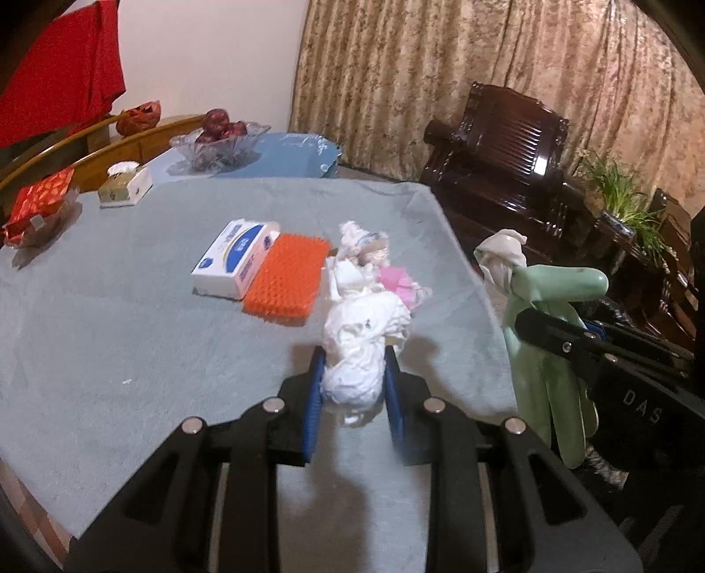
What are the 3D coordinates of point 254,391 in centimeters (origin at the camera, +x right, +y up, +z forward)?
(-8.0, -8.2, 19.5)

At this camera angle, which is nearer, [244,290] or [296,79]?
[244,290]

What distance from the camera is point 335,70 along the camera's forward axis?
1.753m

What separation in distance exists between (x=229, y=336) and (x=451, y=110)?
2.089 metres

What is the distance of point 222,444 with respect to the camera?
0.203ft

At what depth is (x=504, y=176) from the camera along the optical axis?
1.448 metres

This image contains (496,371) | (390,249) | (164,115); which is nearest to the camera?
(496,371)

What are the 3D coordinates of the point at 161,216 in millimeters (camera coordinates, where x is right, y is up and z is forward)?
(-336, 128, 374)

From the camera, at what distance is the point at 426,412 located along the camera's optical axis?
0.240 ft

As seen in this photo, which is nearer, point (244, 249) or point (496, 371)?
point (496, 371)

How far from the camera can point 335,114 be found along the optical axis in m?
2.006

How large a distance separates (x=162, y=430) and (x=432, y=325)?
10.71 inches

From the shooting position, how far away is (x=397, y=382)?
0.090 m

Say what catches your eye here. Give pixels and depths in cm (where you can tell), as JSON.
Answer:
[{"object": "fruit bowl", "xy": [220, 141], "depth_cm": 47.7}, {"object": "grey-clothed table", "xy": [132, 318], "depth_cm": 22.2}, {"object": "orange spiky mat", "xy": [287, 278], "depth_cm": 26.9}, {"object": "dark wooden armchair", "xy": [507, 159], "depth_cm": 140.3}, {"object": "small tissue box", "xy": [126, 185]}, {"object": "red packet", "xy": [40, 203]}]

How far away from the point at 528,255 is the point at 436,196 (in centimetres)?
55.0

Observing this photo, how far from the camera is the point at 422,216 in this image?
0.412 meters

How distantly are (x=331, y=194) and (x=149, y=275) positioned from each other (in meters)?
0.318

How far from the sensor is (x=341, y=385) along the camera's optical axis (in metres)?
0.092
